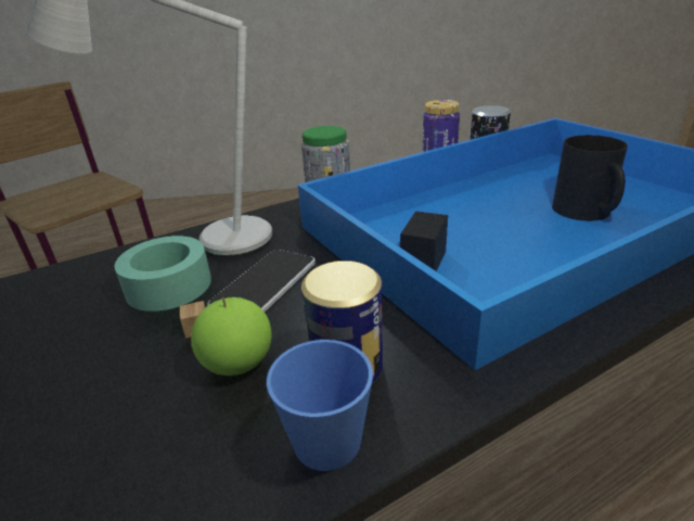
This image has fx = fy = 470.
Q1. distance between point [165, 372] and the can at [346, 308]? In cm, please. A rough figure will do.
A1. The distance separating point [165, 372] and the can at [346, 308] is roughly 23 centimetres.

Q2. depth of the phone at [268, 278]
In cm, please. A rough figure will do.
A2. By my estimate, the phone at [268, 278] is 63 centimetres from the camera.

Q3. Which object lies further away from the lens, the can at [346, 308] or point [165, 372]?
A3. Checking the can at [346, 308] against point [165, 372], the farther from the camera turns out to be point [165, 372].

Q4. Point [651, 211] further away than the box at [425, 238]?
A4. Yes

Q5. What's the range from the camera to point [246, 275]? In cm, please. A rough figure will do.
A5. The camera is separated from point [246, 275] by 64 centimetres.

